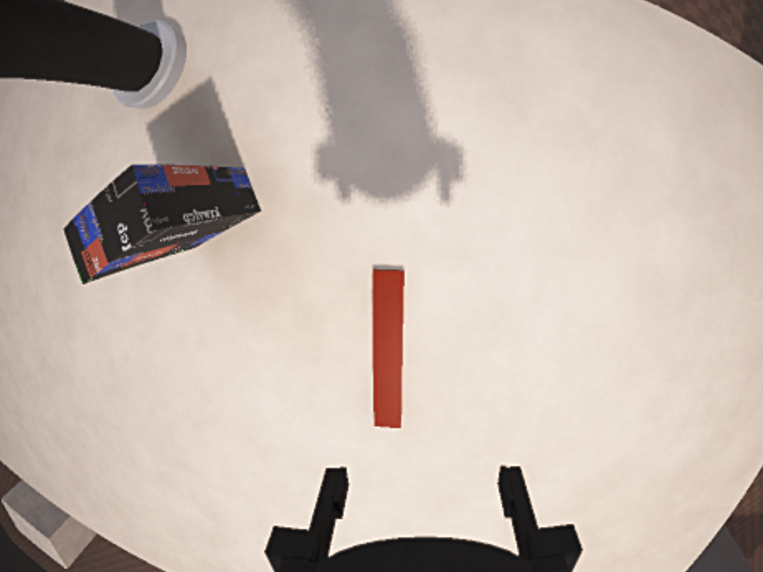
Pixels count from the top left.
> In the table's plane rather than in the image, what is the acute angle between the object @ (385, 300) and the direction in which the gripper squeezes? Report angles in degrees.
Approximately 87°
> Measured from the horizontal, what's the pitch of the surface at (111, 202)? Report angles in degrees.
Approximately 0°
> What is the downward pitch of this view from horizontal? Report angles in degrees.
Approximately 73°
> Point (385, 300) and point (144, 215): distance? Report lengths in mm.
Approximately 192 millimetres
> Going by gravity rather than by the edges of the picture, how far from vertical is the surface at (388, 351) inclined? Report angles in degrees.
Approximately 90°
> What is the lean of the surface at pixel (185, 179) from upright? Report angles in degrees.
Approximately 0°
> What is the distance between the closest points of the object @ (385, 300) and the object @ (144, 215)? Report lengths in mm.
Approximately 108 millimetres
